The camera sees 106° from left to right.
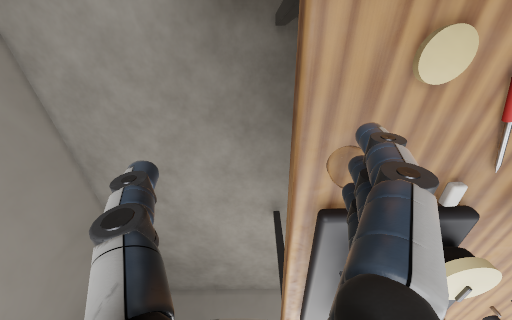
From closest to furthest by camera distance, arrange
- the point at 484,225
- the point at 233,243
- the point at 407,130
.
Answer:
the point at 407,130 < the point at 484,225 < the point at 233,243

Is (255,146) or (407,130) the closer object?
(407,130)

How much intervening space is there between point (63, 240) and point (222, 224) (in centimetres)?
96.5

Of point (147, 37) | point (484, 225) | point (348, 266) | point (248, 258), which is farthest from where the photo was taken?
point (248, 258)

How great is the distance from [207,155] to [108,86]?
0.625 m

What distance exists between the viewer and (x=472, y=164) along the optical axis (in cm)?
33.7

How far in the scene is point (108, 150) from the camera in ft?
3.967

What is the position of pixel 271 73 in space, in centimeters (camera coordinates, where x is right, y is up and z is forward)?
(7.9, 43.9, 98.1)

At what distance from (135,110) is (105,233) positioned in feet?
3.986

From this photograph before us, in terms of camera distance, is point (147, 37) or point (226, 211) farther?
point (226, 211)

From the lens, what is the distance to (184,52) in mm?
936

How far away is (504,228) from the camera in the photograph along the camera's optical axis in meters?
0.419

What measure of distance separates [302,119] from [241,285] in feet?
7.195

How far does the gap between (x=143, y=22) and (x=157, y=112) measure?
16.35 inches

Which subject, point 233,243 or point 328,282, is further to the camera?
point 233,243

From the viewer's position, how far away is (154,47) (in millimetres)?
926

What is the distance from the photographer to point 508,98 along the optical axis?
0.274 meters

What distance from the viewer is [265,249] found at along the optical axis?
1.701 meters

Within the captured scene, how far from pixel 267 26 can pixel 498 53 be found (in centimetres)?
82.9

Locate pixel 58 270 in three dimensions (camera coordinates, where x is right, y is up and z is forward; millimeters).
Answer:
(-1147, -642, 1124)

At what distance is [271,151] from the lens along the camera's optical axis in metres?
1.208

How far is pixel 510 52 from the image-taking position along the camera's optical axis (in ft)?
0.824

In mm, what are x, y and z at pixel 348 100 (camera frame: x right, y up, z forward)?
(135, 87, 283)
